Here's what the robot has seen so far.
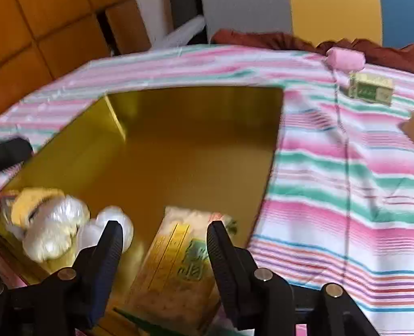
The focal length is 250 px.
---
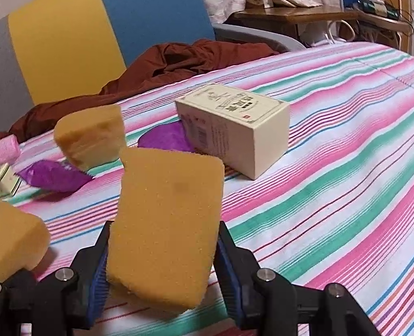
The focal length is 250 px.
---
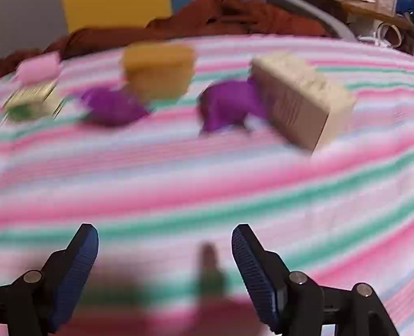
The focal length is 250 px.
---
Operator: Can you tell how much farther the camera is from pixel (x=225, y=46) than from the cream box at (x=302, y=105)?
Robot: 150 millimeters
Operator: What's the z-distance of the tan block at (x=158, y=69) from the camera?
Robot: 218 millimeters
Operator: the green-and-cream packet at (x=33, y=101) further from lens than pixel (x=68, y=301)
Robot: yes
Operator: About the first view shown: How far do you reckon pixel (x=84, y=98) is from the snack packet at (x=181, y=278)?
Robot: 499 millimeters
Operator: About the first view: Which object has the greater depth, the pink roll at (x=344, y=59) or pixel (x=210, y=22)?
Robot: pixel (x=210, y=22)
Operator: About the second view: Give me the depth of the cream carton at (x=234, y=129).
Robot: 190 millimeters
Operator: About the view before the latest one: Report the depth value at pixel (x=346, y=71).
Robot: 349 millimeters
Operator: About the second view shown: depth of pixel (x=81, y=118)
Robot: 224 millimeters
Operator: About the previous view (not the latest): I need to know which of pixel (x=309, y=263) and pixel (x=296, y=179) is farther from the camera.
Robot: pixel (x=296, y=179)
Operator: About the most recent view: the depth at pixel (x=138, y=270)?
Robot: 139 millimeters
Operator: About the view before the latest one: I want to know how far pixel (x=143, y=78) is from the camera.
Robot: 496 millimeters
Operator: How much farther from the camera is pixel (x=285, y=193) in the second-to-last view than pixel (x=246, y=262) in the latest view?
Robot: 90 millimeters
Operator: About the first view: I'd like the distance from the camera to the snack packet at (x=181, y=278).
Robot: 150 millimeters
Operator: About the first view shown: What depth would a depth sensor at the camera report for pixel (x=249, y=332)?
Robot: 137 millimeters
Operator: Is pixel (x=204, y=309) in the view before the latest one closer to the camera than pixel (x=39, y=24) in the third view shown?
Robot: yes
